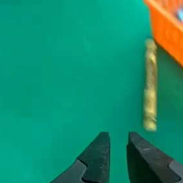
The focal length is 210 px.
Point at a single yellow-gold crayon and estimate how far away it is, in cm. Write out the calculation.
Position in the image: (149, 84)
Edge pixels: (149, 131), (151, 37)
Span in the image = sqrt((151 - 149)^2 + (131 - 37)^2) = 94 px
Actual span: about 8.7 cm
Depth = focal length * actual span / span in the image = 210 * 8.7 / 94 = 19.4 cm
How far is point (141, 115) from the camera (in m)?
0.177
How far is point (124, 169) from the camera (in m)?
0.168
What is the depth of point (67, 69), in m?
0.194
